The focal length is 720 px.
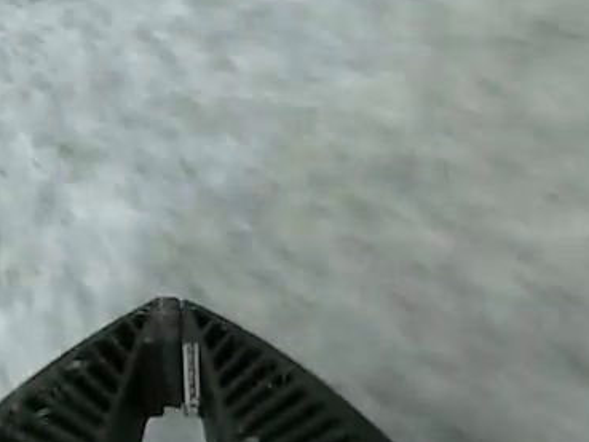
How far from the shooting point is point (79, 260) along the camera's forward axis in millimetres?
123

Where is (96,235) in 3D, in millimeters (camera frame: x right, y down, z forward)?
(-34, 3, 123)

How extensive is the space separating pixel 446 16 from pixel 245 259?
0.054 meters

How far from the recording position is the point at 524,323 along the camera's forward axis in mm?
136

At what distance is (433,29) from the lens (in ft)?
0.418

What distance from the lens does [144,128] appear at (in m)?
0.122

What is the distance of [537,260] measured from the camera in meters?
0.135

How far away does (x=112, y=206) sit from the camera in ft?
0.404

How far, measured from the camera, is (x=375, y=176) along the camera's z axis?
5.09 inches

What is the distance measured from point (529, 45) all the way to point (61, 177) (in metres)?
0.084

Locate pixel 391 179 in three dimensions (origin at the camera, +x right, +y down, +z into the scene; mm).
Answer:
(17, -7, 130)

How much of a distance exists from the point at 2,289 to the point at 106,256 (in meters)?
0.019

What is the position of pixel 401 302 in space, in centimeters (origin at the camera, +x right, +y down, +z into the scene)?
(1.9, 1.4, 13.3)

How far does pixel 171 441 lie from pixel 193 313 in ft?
0.084

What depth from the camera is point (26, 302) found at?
0.403 ft

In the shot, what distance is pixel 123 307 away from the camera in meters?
0.126

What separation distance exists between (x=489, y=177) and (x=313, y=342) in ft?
0.138

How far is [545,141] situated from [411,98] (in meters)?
0.025
